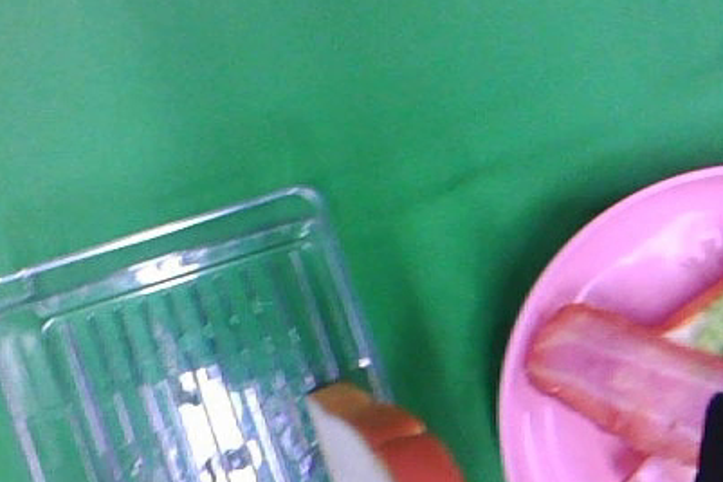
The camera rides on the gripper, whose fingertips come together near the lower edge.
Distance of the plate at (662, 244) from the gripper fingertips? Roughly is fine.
0.29 m
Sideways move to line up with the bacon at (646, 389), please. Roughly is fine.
0.12 m to the right
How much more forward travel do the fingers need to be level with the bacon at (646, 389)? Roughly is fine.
0.20 m
